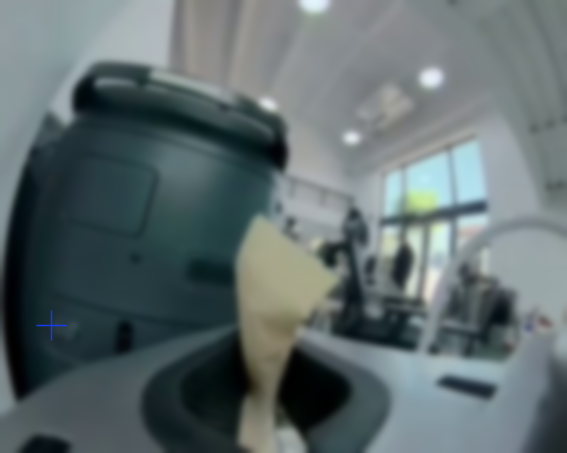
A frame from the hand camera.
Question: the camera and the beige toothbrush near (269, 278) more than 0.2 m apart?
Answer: No

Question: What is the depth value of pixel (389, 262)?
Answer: 5.15 m

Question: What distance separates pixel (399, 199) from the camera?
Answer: 5.62 m

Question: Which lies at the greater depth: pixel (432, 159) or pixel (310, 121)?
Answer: Pixel (310, 121)

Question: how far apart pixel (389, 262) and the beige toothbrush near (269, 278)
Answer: 5.96 m

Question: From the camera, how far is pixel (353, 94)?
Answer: 4.53 m

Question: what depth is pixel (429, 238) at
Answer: 4.64 m

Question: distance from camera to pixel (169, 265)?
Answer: 0.28 m

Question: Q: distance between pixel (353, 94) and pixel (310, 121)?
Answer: 1.61 m

